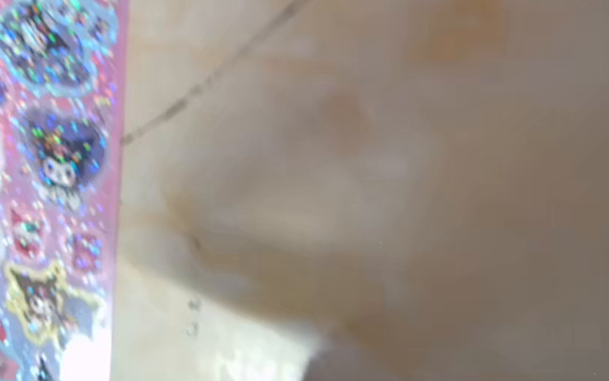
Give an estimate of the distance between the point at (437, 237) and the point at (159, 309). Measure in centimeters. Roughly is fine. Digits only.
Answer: 6
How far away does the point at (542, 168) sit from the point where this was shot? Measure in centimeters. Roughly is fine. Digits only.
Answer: 8
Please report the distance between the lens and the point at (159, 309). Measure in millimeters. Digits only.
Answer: 110
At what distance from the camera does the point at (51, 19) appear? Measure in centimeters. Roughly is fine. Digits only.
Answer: 10
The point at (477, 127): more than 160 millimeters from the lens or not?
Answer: Nope
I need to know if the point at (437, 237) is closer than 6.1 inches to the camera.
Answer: Yep
